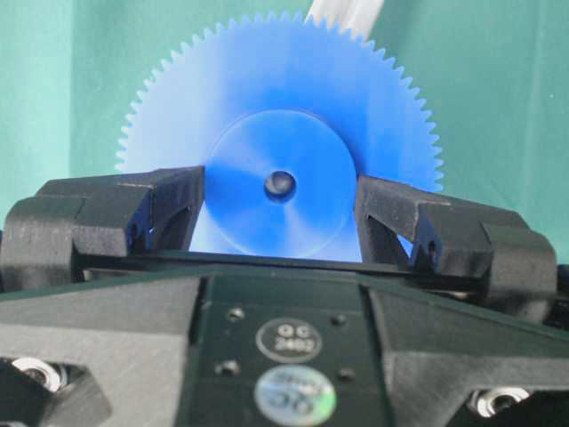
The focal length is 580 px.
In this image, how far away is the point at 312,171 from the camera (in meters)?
0.18

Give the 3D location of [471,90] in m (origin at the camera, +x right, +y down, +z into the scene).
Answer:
(0.091, -0.063, 0.274)

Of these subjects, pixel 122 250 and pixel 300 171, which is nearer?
pixel 122 250

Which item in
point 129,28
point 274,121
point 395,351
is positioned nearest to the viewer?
point 395,351

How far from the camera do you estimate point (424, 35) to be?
0.27 m

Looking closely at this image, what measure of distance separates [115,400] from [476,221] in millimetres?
86

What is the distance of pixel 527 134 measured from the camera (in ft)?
0.91

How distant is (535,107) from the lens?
0.28 m

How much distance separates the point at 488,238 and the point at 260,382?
2.67 inches

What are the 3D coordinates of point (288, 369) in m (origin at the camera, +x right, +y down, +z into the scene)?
(0.001, 0.020, 0.080)

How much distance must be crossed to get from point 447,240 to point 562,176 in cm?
18.7

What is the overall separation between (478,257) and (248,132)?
0.302 feet

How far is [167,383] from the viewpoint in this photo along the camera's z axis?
0.09m

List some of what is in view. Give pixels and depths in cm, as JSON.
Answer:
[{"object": "blue gear", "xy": [279, 133], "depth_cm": 18.0}]

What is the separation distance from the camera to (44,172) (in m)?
0.27

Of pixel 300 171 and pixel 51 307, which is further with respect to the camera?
pixel 300 171

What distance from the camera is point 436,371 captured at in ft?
0.29

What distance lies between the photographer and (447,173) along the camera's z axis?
11.02 inches
